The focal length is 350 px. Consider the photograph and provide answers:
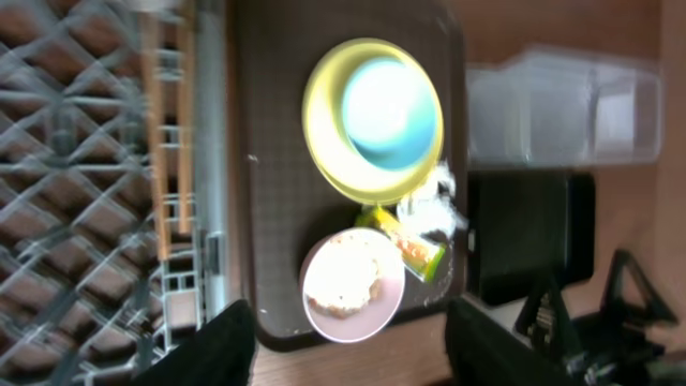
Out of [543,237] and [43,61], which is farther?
[543,237]

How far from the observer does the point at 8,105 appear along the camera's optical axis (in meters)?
0.265

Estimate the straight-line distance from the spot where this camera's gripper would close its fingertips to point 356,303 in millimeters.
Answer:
325

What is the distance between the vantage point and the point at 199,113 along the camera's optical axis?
0.279 meters

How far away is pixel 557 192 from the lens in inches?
22.91

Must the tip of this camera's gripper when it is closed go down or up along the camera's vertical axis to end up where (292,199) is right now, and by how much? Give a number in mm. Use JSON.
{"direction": "up", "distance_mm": 27}

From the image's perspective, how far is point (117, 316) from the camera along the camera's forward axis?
0.304 meters

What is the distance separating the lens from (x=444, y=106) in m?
0.466

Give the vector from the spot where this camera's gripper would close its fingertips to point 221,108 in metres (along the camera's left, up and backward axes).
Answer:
(0.090, 0.095, -0.157)

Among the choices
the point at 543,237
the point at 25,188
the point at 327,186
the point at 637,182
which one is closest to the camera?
the point at 25,188

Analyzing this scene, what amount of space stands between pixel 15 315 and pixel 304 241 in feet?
0.812

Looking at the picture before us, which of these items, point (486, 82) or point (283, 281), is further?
point (486, 82)

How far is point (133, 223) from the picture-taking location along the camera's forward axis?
30.5 centimetres

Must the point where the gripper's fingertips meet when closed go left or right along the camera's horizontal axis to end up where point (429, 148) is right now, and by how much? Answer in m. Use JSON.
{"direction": "right", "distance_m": 0.100}

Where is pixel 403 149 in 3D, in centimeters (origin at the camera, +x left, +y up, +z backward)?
(-6.9, 5.3, -41.9)

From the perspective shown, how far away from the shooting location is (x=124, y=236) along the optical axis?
0.304 metres

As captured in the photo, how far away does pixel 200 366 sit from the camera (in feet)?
0.205

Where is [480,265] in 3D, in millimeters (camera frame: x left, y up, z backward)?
(-184, -98, -474)

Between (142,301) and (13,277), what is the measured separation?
0.093m

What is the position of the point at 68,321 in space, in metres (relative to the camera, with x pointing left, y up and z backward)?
(0.234, -0.107, -0.290)

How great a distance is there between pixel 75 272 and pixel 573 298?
2.365ft

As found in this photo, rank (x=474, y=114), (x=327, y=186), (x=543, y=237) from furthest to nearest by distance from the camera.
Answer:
(x=543, y=237) > (x=474, y=114) > (x=327, y=186)

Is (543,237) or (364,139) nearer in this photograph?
(364,139)

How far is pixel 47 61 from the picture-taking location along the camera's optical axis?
0.278 metres

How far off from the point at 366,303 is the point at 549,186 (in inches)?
14.91

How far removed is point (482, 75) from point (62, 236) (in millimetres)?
514

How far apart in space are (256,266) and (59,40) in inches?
10.08
